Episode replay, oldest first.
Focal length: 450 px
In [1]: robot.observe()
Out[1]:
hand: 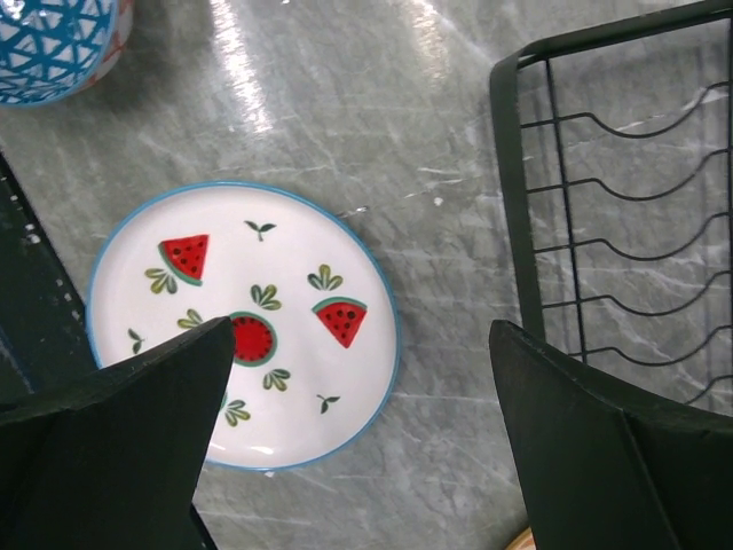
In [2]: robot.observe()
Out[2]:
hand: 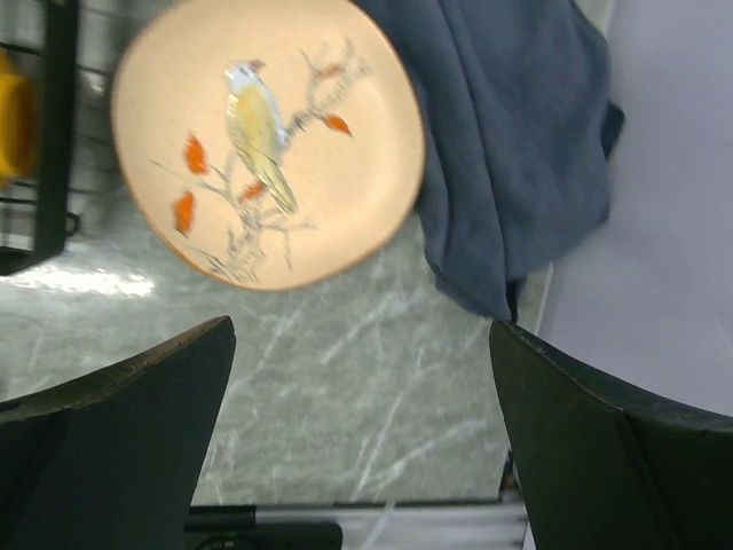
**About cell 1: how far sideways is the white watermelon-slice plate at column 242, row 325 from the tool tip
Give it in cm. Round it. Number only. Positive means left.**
8

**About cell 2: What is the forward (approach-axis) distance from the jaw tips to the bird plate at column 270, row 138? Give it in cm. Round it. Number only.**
19

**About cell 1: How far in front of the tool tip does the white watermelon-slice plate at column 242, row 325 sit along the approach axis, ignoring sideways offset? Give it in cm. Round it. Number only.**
9

